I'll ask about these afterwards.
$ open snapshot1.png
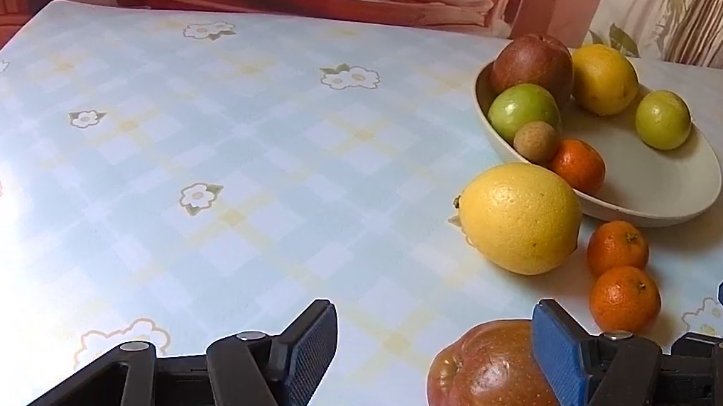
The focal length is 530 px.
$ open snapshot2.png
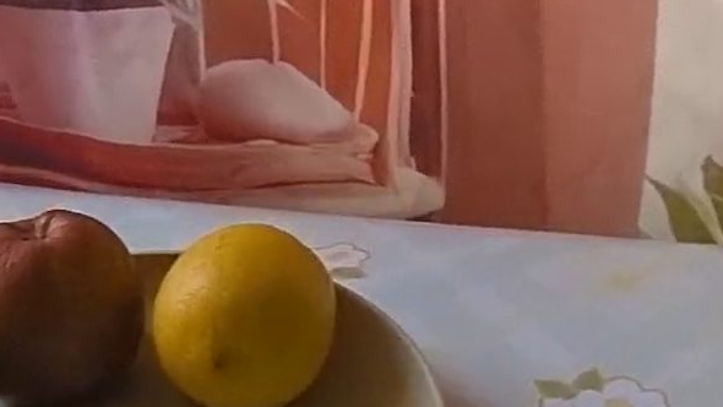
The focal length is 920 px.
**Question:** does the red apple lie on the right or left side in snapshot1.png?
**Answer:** right

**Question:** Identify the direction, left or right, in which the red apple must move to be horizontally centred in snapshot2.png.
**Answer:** right

